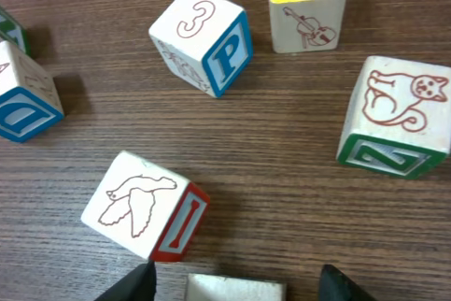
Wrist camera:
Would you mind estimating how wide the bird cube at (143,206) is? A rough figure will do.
4 centimetres
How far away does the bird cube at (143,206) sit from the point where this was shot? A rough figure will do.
10 centimetres
